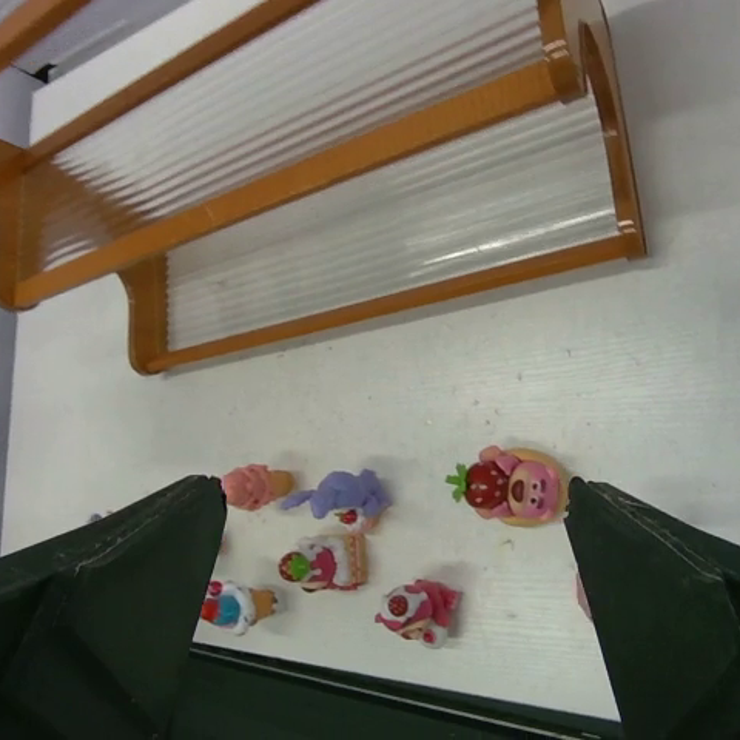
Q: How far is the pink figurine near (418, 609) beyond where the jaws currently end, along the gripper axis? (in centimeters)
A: 5.7 centimeters
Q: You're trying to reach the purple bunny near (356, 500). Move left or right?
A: left
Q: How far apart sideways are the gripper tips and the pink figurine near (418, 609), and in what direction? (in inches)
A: right 0.7 inches
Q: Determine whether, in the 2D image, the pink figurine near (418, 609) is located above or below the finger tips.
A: below
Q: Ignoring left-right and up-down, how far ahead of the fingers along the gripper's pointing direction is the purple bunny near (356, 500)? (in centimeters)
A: 13.4 centimeters
